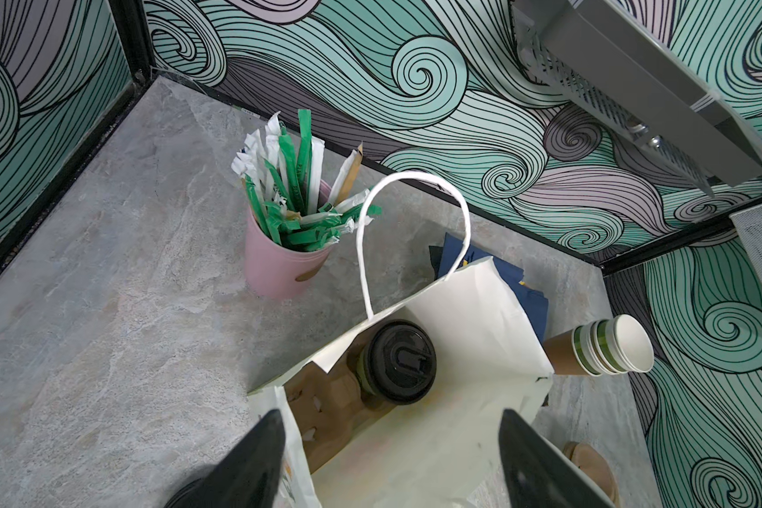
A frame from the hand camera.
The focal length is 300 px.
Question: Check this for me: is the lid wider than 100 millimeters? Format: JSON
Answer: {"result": false}

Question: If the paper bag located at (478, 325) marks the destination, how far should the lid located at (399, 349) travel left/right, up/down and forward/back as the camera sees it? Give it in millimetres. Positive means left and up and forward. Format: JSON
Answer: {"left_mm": -79, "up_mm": 34, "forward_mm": -37}

